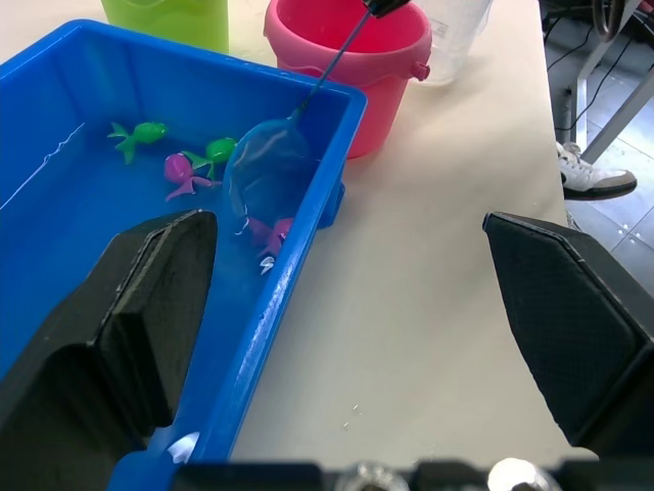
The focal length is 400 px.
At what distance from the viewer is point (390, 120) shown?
316 mm

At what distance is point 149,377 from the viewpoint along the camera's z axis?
63 millimetres

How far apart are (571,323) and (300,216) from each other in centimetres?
13.6

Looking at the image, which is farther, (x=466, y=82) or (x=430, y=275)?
(x=466, y=82)

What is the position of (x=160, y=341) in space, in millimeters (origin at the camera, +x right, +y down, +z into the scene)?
(-26, 15, 64)

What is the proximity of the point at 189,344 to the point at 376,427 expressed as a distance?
157 mm

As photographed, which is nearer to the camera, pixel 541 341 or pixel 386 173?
pixel 541 341

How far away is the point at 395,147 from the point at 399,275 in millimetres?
132

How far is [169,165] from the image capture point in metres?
0.26

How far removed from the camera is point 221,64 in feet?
0.80

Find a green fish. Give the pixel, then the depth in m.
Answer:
(138, 134), 0.277 m

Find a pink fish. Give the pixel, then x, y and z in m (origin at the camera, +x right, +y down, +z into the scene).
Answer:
(182, 172), at (-0.091, -0.046, 0.257)

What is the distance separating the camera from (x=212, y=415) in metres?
0.13

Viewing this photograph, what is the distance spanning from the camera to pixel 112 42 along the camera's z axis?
0.833ft

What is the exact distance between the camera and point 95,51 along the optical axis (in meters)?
0.26

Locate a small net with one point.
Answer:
(268, 169)

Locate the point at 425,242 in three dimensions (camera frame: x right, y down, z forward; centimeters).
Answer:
(7.1, -0.1, 28.1)

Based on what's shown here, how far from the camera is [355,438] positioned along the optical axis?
20.0 centimetres

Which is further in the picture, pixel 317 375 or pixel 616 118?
pixel 616 118

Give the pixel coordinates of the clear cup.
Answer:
[455,35]

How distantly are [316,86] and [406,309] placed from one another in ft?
0.48
